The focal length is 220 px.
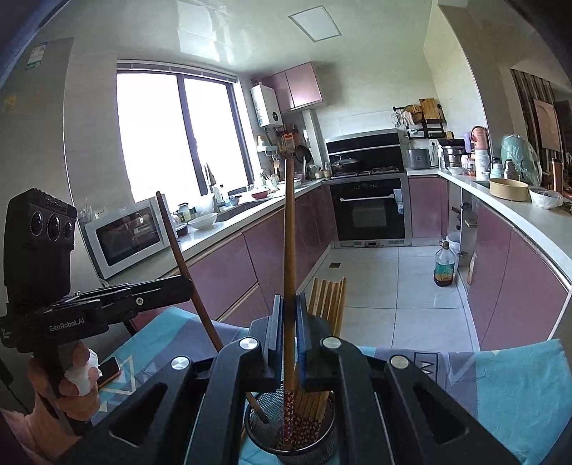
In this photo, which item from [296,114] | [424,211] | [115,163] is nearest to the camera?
[115,163]

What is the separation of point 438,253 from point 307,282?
1067 millimetres

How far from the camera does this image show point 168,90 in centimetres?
120.4

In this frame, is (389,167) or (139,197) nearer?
(139,197)

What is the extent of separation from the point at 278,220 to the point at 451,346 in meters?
1.28

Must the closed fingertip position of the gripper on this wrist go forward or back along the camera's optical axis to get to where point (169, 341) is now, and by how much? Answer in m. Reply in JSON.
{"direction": "forward", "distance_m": 0.260}

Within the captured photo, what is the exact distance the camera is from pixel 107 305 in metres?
0.08

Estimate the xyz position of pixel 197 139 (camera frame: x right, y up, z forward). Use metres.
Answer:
(-0.743, 0.891, 1.553)

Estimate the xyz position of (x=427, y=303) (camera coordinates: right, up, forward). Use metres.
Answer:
(0.914, -0.367, 1.185)

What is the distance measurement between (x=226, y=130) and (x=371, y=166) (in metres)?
1.52

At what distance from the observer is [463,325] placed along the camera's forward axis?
0.90m

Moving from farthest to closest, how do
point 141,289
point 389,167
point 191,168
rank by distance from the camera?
point 389,167, point 191,168, point 141,289

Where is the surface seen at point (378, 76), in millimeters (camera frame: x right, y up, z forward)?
(1008, 1886, 1714)

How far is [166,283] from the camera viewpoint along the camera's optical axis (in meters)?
0.11

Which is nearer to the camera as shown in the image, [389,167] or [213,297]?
[213,297]

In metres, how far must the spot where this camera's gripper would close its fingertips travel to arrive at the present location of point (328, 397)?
0.11

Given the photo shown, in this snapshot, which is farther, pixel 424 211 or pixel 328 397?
pixel 424 211

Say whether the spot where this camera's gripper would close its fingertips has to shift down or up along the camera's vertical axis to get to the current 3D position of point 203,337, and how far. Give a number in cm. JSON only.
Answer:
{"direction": "down", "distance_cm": 14.2}

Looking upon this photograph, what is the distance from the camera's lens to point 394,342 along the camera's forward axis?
3.309 ft

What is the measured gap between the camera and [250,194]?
5.611 ft

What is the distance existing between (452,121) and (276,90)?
193.1 centimetres

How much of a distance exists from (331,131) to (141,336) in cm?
257.3

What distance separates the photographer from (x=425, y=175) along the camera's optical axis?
1.58 metres

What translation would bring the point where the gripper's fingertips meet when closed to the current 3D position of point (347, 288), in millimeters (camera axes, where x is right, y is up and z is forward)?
(459, -279, 1487)

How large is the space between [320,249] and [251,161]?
1.14 metres

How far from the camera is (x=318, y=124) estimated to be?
228.2 cm

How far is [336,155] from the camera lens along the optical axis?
88.53 inches
